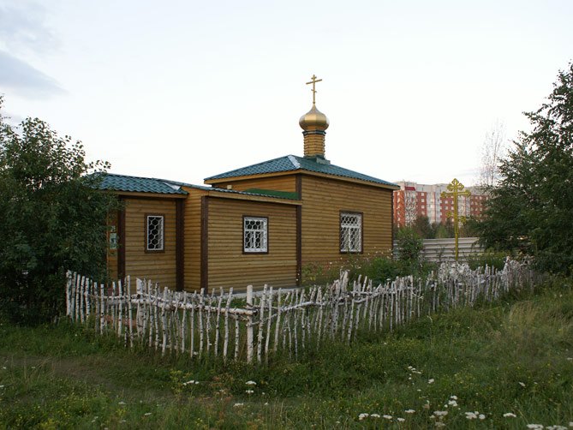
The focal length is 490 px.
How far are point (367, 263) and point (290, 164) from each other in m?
4.14

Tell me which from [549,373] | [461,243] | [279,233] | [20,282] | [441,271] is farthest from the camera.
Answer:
[461,243]

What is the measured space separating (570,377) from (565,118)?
366 inches

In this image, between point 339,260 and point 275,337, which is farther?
point 339,260

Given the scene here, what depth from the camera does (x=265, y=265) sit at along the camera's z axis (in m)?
14.4

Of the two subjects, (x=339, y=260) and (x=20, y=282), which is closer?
(x=20, y=282)

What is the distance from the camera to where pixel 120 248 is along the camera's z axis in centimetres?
1164

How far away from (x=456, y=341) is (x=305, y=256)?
29.3 feet

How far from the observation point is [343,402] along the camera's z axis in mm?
4664

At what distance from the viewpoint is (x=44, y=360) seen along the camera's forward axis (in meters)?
6.27

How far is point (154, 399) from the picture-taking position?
487 cm

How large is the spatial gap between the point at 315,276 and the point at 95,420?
11.6 m

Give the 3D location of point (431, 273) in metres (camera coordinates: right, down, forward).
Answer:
(2.77, 1.12, 9.40)

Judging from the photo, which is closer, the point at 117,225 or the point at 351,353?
the point at 351,353

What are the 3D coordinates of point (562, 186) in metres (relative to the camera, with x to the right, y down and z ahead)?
(6.44, -0.67, 11.50)

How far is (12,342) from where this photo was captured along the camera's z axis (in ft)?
23.9

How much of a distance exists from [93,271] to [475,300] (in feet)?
25.6

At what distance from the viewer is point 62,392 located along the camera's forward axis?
4.98 meters

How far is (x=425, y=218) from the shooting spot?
40.7 meters

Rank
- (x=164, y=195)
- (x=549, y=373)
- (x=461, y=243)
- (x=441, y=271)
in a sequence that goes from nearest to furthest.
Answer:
(x=549, y=373)
(x=441, y=271)
(x=164, y=195)
(x=461, y=243)

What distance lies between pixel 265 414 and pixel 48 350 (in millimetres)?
3912

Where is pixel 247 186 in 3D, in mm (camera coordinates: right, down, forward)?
(-1385, -1029, 17514)

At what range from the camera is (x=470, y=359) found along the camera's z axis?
20.3 ft
